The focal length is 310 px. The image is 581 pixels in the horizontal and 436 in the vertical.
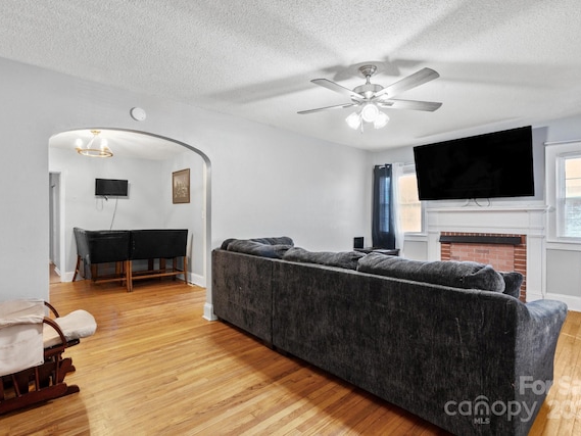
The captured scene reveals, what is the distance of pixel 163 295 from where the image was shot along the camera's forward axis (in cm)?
451

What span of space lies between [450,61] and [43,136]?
3.29 meters

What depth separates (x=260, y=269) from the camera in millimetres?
2709

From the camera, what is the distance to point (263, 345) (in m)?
2.78

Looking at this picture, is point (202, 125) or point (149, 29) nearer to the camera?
point (149, 29)

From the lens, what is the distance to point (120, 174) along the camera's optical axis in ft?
19.7

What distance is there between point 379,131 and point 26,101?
385cm

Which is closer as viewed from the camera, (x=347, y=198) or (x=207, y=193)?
(x=207, y=193)

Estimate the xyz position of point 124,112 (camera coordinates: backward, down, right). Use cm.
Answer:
(-293, -99, -157)

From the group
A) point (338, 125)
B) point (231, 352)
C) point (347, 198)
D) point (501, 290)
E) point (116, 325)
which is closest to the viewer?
point (501, 290)

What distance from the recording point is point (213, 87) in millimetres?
2869

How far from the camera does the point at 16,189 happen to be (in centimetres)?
241

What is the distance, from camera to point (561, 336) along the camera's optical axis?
287 cm

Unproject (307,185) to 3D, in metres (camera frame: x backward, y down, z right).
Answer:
(-4.62, -0.49, 0.27)

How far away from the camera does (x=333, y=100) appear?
10.3 feet

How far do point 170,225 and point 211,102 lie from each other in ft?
11.9

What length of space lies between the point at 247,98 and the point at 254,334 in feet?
7.64

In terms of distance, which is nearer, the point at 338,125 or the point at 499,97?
the point at 499,97

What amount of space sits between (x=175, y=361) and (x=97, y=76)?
2476 millimetres

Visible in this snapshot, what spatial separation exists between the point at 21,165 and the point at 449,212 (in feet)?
16.8

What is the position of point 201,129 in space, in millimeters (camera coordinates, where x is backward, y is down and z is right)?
(-3431, -990, -987)

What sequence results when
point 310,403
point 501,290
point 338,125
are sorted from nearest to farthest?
point 501,290
point 310,403
point 338,125

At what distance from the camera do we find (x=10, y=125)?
2392 mm
